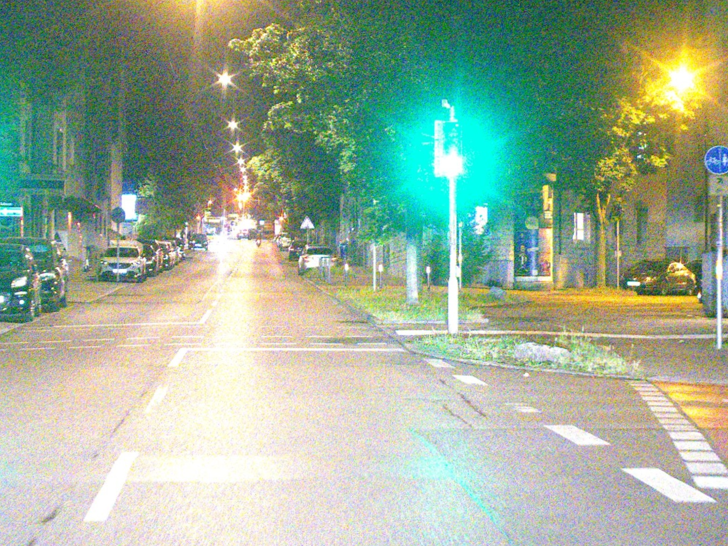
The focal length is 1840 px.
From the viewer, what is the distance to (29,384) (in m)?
20.2

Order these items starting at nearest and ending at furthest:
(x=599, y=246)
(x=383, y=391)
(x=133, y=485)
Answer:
(x=133, y=485) → (x=383, y=391) → (x=599, y=246)

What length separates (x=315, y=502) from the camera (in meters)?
10.8

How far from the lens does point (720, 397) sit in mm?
19311

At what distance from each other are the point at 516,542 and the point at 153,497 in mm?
2529

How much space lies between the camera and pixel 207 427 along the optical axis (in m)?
15.3

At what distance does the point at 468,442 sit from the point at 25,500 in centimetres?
424

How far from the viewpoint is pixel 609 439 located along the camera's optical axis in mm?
14506

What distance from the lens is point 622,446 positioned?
560 inches

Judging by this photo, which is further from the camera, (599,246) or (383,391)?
(599,246)

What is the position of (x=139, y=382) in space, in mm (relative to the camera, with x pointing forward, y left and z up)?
(19948, 2430, -1182)

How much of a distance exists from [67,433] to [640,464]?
472 cm

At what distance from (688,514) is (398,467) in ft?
8.62

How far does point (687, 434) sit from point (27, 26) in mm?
46561

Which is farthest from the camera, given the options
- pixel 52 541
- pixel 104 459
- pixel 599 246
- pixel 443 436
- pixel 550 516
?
pixel 599 246

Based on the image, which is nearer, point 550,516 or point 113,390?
point 550,516

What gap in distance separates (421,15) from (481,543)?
87.5 ft

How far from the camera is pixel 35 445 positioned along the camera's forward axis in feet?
46.1

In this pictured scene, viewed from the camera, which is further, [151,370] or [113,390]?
[151,370]

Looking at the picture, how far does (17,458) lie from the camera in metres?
13.1

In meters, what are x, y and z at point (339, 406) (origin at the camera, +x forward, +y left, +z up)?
(17.31, 0.23, -1.24)

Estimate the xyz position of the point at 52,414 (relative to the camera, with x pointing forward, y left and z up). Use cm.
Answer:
(1649, 279, -126)

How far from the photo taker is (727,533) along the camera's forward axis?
986cm
